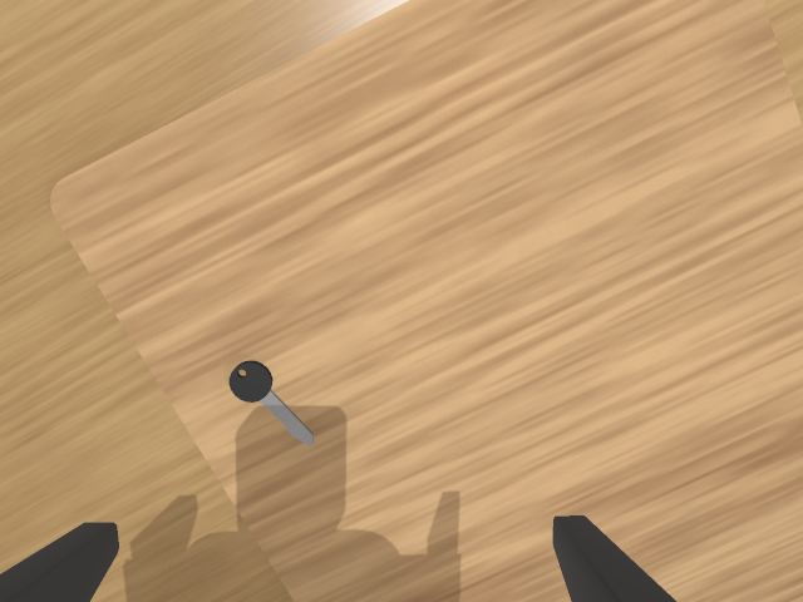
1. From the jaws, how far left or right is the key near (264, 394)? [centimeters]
4.7 centimeters left.
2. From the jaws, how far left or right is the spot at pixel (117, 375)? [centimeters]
11.5 centimeters left.
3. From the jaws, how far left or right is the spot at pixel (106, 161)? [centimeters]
10.8 centimeters left.
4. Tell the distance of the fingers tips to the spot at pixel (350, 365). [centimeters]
About 13.9 centimeters.
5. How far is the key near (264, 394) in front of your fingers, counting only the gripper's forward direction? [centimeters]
About 13.5 centimeters.
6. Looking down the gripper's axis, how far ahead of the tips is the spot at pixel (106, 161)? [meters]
About 0.132 meters.
